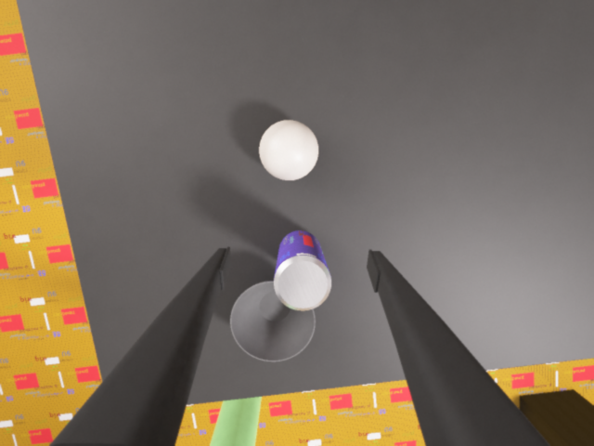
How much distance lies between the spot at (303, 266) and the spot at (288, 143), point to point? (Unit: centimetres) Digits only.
13
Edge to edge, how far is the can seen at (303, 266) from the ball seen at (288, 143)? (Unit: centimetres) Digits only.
6
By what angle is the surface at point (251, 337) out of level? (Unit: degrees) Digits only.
60
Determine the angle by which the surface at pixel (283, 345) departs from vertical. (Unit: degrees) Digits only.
30
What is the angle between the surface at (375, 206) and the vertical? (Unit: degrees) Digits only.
90
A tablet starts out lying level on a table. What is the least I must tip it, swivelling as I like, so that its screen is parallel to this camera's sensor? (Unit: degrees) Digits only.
9
